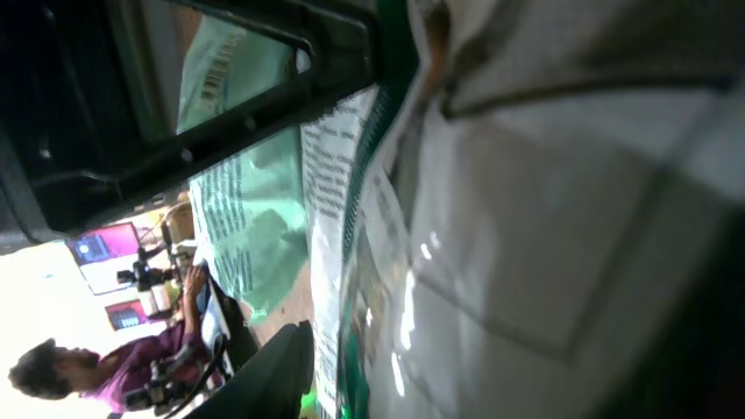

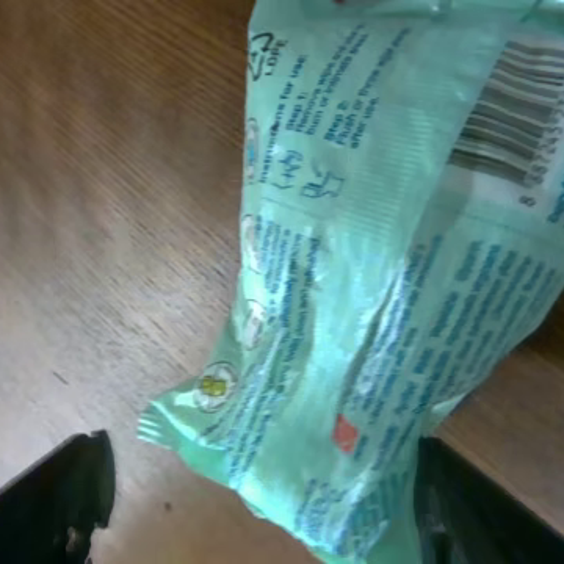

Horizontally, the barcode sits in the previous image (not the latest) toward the left.
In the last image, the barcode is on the right.
